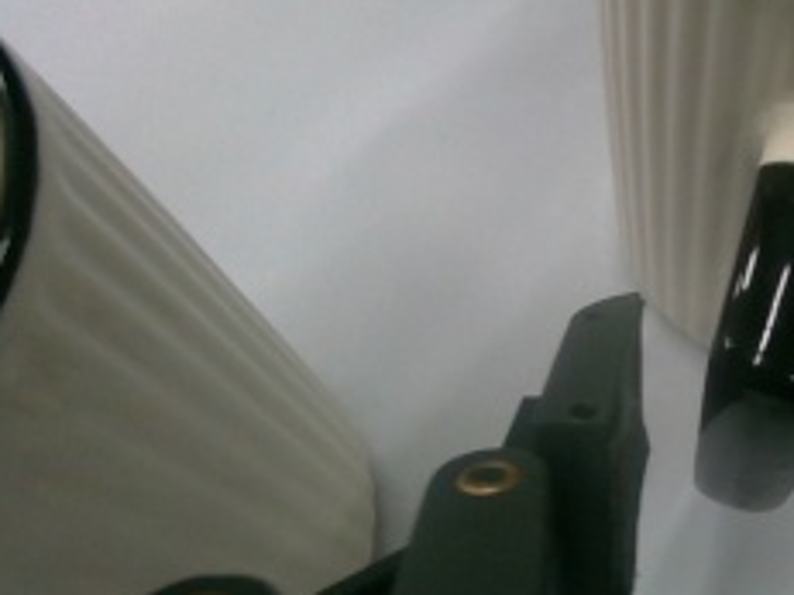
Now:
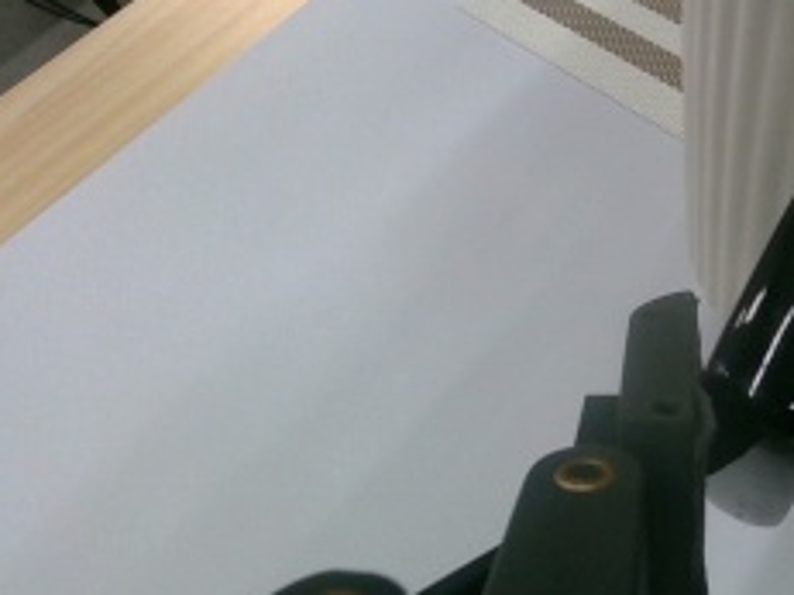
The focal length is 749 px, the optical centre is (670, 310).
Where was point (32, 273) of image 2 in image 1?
out of view
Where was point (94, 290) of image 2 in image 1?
out of view
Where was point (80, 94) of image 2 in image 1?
out of view
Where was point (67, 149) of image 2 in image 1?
out of view
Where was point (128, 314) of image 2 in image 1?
out of view
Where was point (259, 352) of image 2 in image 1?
out of view
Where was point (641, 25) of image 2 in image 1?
out of view
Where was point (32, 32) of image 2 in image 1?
out of view
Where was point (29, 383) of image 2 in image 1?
out of view
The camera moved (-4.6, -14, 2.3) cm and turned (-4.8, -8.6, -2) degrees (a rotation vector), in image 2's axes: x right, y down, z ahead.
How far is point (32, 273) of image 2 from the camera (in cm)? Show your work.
In image 1: out of view, so can't triangulate
Estimated depth: about 23.4 cm
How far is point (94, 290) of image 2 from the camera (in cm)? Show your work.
In image 1: out of view, so can't triangulate
Estimated depth: about 22.9 cm
